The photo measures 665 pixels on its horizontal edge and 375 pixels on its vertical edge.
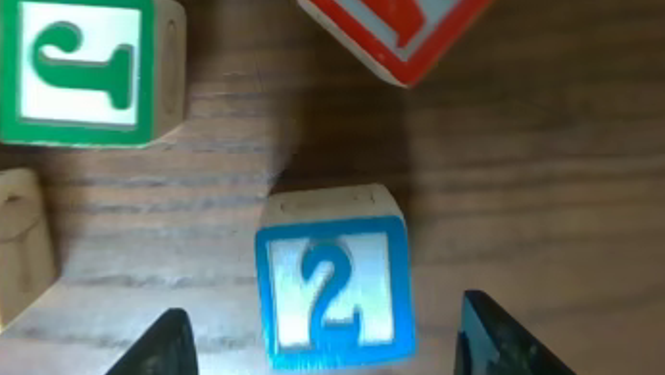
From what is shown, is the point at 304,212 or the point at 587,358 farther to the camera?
the point at 587,358

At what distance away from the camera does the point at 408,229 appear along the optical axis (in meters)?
0.15

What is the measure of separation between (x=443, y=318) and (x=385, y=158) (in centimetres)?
4.3

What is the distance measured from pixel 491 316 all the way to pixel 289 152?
0.08 meters

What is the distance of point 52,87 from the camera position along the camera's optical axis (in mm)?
115

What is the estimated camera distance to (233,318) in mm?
157

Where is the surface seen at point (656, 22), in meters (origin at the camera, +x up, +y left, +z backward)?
(0.040, -0.077, -0.148)

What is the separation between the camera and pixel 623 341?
0.534ft

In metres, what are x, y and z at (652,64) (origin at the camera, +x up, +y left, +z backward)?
(0.030, -0.077, -0.150)

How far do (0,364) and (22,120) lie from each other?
0.07 meters

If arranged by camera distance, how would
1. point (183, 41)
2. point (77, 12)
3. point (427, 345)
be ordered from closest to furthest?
1. point (77, 12)
2. point (183, 41)
3. point (427, 345)

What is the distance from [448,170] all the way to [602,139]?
0.04 metres

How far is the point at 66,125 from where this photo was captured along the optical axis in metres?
0.12

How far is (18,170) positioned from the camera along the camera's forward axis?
0.467 feet

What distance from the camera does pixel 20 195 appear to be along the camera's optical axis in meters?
0.14

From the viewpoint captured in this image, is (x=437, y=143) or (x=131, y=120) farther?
(x=437, y=143)

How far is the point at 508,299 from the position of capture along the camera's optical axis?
159mm

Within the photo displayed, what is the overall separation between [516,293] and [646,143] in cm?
4.8

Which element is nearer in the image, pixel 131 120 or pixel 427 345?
pixel 131 120

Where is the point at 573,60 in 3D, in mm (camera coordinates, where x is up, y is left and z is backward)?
(30, -58, -149)

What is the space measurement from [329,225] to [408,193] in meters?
0.04

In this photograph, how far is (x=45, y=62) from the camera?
114mm

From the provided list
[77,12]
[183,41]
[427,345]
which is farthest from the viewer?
[427,345]
